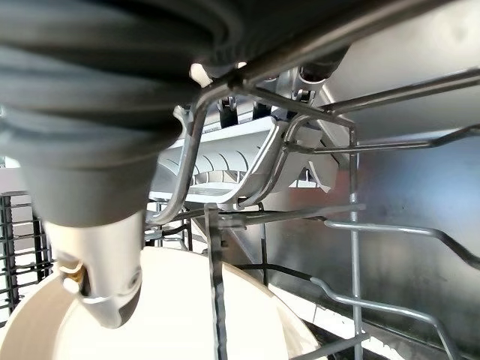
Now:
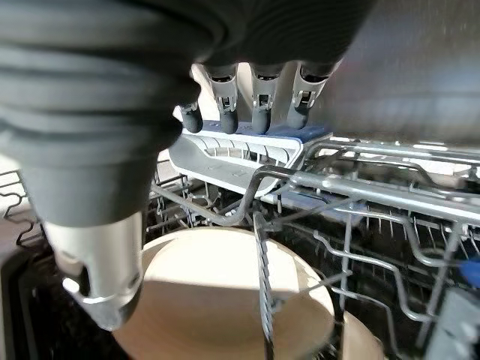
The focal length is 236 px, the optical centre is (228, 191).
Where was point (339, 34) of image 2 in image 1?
on the gripper
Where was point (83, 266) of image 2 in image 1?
on the gripper
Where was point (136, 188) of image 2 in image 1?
on the gripper
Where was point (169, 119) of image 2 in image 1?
on the gripper
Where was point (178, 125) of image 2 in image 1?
on the gripper
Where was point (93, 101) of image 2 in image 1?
on the gripper
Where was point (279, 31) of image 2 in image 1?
on the gripper
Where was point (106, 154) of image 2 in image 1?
on the gripper
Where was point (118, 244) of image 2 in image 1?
on the gripper
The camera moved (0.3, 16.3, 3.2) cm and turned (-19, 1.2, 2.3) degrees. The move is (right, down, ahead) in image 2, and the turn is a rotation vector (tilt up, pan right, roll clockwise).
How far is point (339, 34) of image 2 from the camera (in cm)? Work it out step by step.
Match in image 1: it moves with the camera, so can't triangulate
Depth by eye ~ 7.3 cm
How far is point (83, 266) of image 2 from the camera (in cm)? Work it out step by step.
Match in image 1: it moves with the camera, so can't triangulate
Depth by eye ~ 7.2 cm
